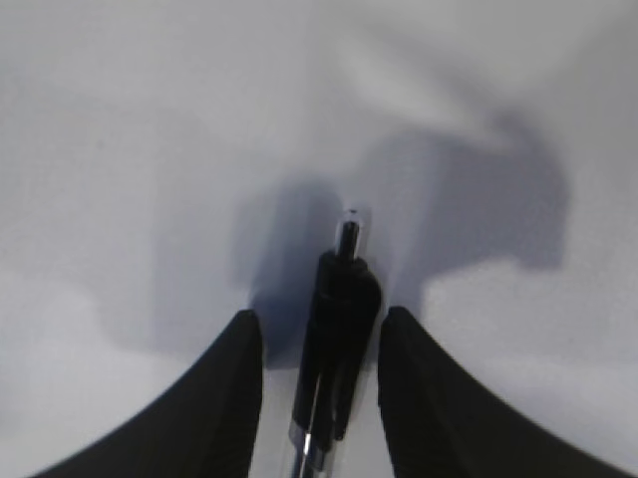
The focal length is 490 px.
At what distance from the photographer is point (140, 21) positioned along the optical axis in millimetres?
106

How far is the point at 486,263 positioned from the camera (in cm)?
12.0

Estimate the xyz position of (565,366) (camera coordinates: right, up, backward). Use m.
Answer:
(0.063, -0.038, -0.127)

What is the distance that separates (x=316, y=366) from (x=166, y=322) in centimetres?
4.0

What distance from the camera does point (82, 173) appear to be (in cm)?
11.5

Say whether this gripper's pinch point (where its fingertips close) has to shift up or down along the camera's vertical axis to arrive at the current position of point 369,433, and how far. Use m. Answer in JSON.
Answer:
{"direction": "down", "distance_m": 0.033}

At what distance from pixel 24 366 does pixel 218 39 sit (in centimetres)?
9.8

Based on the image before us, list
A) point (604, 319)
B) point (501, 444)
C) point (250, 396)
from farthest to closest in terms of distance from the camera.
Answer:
point (604, 319) > point (250, 396) > point (501, 444)

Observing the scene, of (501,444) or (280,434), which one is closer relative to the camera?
(501,444)

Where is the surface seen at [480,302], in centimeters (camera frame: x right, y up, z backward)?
(4.0, -2.1, -12.3)

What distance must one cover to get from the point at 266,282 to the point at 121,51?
0.204 ft

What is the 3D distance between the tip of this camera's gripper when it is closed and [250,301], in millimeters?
17

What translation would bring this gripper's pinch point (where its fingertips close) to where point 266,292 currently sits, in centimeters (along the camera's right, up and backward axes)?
(-1.2, 0.7, -0.2)

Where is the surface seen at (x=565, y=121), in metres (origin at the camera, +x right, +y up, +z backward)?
(0.055, 0.022, -0.111)

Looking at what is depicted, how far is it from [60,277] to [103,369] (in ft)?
0.089

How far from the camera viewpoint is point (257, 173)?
115mm

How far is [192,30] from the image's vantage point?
107 millimetres

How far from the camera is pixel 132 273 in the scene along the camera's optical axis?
0.122 meters

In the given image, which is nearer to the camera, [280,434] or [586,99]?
[586,99]

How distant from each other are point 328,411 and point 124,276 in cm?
6.1

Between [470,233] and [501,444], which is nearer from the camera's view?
[501,444]

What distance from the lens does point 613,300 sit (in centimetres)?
12.2

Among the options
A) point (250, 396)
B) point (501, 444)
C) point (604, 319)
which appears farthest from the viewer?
point (604, 319)

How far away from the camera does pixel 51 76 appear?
110mm

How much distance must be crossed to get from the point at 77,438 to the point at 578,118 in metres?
0.151

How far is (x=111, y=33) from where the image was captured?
0.107 m

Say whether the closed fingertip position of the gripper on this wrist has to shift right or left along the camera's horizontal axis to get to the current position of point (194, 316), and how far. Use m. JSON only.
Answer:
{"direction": "left", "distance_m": 0.031}
